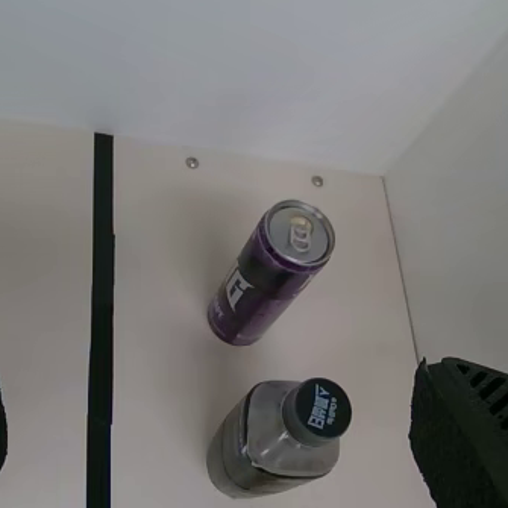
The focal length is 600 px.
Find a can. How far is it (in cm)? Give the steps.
Position in the image: (269, 273)
Edges: (241, 249), (295, 296)
Apparent size = sqrt((295 - 241)^2 + (296 - 249)^2) = 72 px
True size ≈ 5.3 cm
Distance = focal length * true size / apparent size = 600 * 5.3 / 72 = 44.2 cm
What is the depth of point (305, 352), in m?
0.565
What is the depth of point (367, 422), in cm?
55.8
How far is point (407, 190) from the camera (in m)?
0.644
